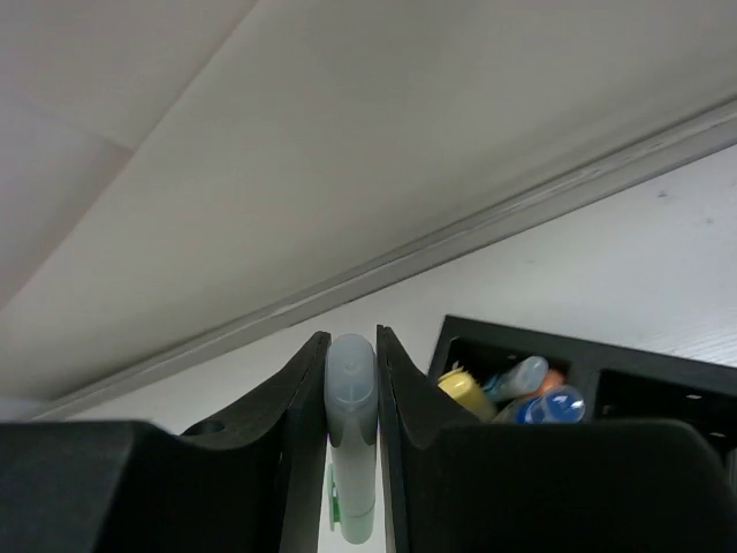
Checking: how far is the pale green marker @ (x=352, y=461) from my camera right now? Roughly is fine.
~12 cm
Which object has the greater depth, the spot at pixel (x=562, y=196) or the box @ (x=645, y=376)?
the spot at pixel (x=562, y=196)
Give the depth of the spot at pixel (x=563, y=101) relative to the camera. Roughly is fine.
~39 cm
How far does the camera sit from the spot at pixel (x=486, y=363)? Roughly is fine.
~32 cm
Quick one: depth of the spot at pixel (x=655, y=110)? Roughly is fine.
~42 cm
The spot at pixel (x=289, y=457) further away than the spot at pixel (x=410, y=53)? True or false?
false
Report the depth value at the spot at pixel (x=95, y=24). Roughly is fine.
~27 cm
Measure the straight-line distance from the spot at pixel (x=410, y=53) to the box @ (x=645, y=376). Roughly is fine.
~26 cm
